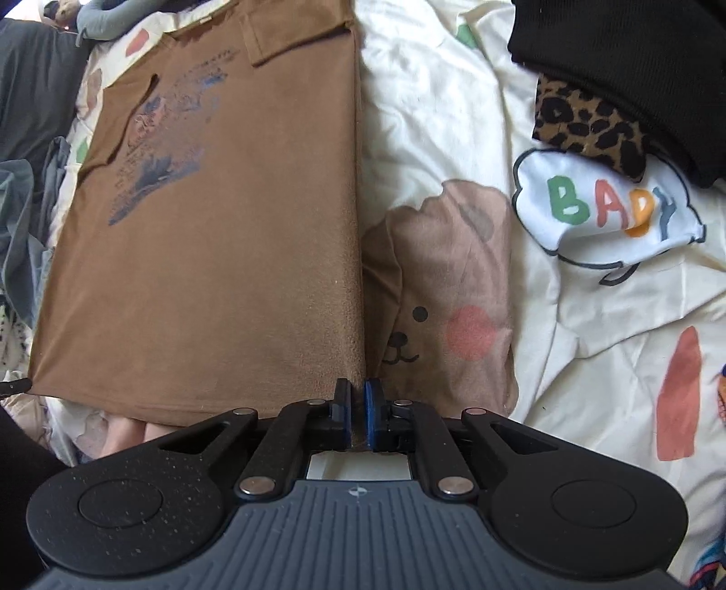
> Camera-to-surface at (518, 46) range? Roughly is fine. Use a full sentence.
The surface at (518, 46) has a depth from the camera of 18 cm.
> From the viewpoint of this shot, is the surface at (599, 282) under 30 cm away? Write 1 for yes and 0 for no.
1
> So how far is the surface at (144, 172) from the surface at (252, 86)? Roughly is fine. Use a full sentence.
The distance of the surface at (144, 172) from the surface at (252, 86) is about 17 cm.
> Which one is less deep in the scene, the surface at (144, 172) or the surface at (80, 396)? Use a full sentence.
Weighing the surface at (144, 172) against the surface at (80, 396) for camera distance, the nearer is the surface at (80, 396).
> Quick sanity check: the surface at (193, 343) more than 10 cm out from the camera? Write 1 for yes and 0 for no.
1
